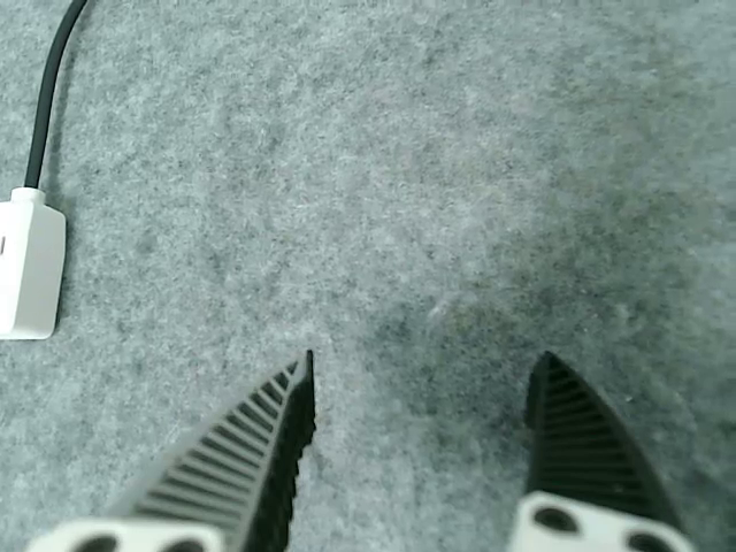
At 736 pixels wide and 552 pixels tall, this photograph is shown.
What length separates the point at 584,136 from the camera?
0.515 feet

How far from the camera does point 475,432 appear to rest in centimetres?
14.6

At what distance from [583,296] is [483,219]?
36mm

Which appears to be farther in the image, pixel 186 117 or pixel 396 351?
pixel 186 117

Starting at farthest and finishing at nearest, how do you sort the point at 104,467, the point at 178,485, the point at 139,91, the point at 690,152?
the point at 139,91 → the point at 104,467 → the point at 690,152 → the point at 178,485

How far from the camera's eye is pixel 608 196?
0.496 feet

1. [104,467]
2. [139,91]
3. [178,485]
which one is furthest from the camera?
[139,91]

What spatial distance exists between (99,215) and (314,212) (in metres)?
0.085

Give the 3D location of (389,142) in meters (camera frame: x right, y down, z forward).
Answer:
(0.008, -0.045, 0.172)

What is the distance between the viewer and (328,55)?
18.5 centimetres

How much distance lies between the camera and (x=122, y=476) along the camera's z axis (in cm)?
17.1

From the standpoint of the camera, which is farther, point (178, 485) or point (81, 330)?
point (81, 330)

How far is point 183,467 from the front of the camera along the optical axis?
0.087 metres

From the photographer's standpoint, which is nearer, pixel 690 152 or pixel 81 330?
pixel 690 152

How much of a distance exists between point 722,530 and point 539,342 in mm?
62

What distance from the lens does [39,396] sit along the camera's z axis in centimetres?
18.5

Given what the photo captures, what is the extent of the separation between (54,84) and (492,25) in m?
0.170

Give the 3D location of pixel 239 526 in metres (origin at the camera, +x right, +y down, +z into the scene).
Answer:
(-0.018, 0.037, 0.077)

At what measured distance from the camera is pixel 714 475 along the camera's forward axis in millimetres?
130

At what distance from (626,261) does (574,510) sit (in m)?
0.093

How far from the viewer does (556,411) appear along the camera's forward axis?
0.333 ft

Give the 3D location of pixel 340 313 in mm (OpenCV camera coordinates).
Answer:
(-8, 11, 164)

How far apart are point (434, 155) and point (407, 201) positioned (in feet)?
0.057
